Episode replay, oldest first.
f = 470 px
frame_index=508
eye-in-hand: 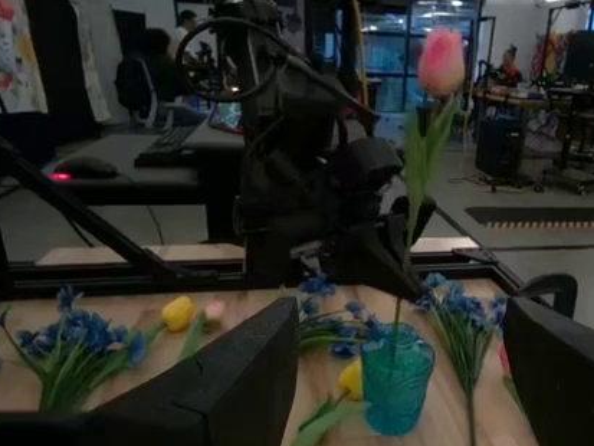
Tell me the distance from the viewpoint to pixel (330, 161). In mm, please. Approximately 419 mm.
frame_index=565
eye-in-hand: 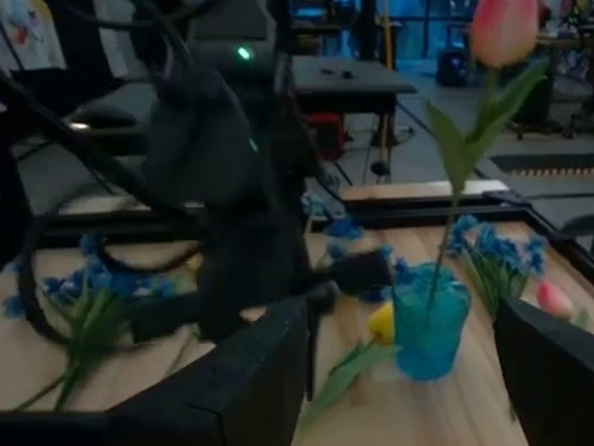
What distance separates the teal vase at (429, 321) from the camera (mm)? That's 381 mm.
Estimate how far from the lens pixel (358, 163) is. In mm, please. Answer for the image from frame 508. 387 mm, roughly.
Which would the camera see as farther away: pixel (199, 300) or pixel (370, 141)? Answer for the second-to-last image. Pixel (199, 300) is deeper.
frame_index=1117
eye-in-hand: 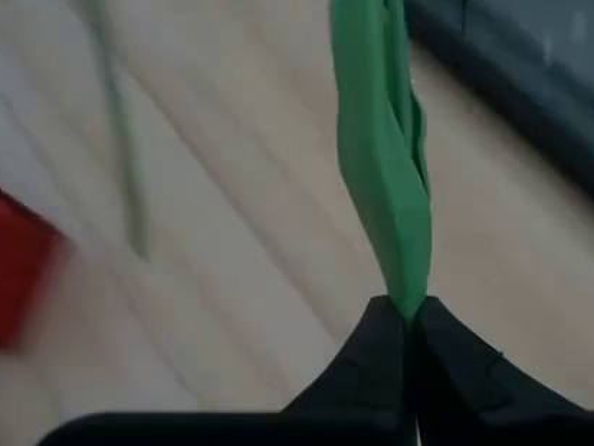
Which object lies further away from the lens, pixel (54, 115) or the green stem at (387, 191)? It's pixel (54, 115).
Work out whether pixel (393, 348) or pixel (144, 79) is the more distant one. Pixel (144, 79), by depth.
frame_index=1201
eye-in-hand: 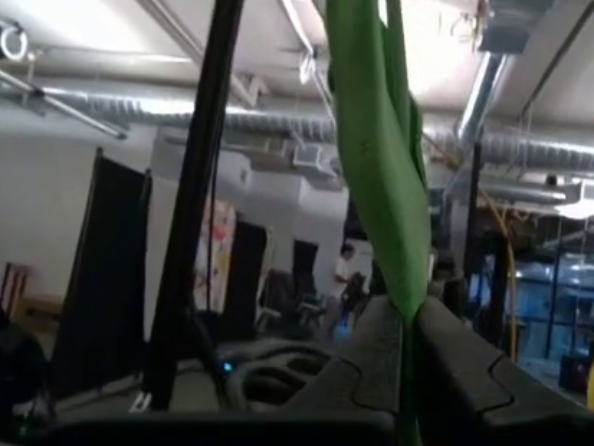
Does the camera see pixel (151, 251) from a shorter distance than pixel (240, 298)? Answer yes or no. Yes
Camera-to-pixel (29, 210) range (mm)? Around 5108 mm.
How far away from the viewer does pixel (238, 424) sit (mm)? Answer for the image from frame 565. I'd say 62 mm.
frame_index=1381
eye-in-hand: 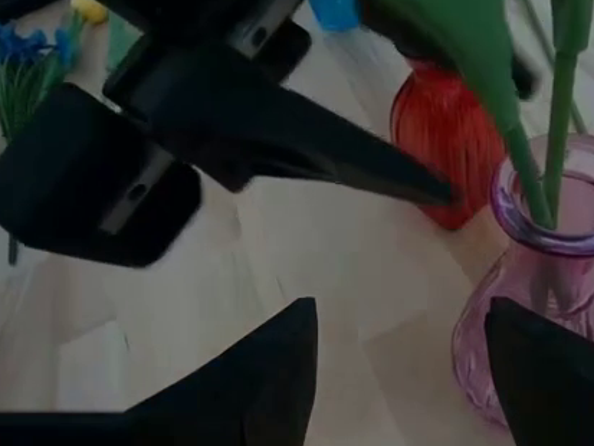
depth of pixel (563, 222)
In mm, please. It's 123 mm away.
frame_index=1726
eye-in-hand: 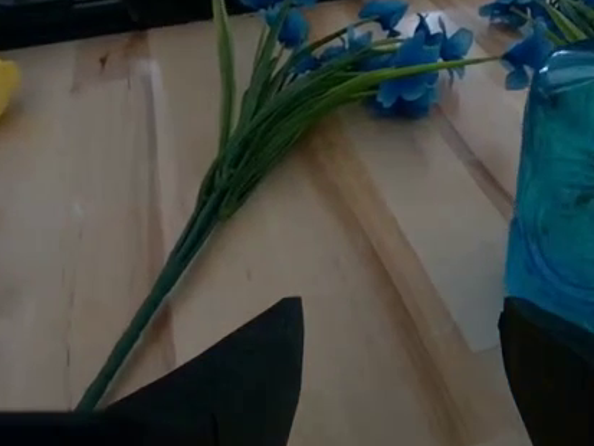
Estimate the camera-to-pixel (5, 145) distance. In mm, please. It's 256 mm away.
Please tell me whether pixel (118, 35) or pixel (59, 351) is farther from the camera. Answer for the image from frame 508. Pixel (118, 35), I'd say.
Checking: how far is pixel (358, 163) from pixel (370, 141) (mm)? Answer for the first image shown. approx 23 mm
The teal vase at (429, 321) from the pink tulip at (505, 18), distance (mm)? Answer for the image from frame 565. Approximately 246 mm.
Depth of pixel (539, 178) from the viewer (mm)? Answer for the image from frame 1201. Depth: 4683 mm.
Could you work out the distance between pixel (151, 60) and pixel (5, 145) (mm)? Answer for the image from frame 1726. The distance is about 99 mm.
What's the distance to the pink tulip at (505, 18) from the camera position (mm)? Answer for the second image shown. I'd estimate 215 mm.
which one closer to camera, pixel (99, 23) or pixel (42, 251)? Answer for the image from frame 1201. Pixel (99, 23).
